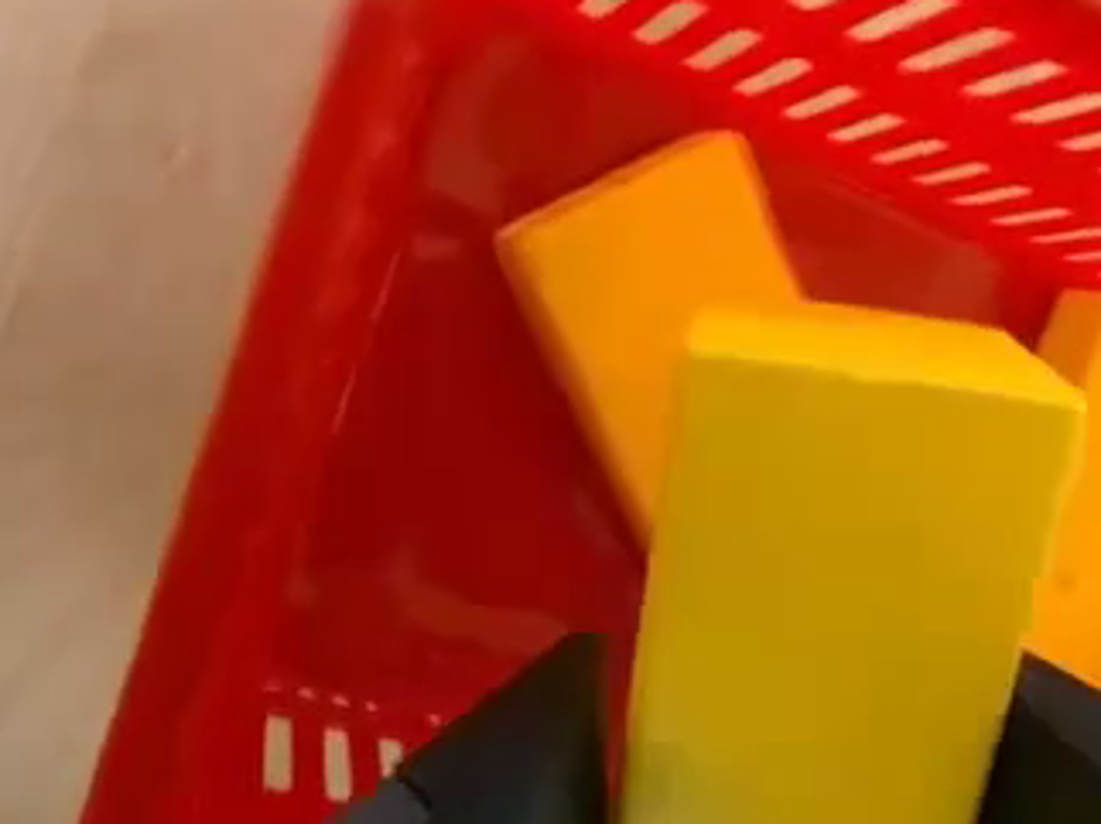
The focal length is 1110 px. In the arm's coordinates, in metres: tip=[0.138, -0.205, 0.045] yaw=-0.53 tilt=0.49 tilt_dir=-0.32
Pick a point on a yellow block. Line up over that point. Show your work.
Yellow block: pixel (829, 671)
Spot straight below the gripper: (541, 535)
Error right in the image ≈ -0.010 m (as if seen from straight overhead; perspective puts the point's pixel right of the landing spot)
Error up in the image ≈ 0.013 m (as if seen from straight overhead; perspective puts the point's pixel below the landing spot)
Image right, in the arm's axes = (cos(yaw), sin(yaw)) = (cos(-0.53), sin(-0.53)) = (0.863, -0.506)
Image up, in the arm's axes = (-sin(yaw), cos(yaw)) = (0.506, 0.863)
Move = error right × image right + error up × image up = -0.010 × (0.863, -0.506) + 0.013 × (0.506, 0.863) = (-0.002, 0.016) m
New position = tip + move = (0.138, -0.205) + (-0.002, 0.016) = (0.136, -0.189) m
Length of the move = √((-0.002)² + 0.016²) = 0.016 m
Already lined up (within 0.02 m)? 0.016 < 0.02, so yes
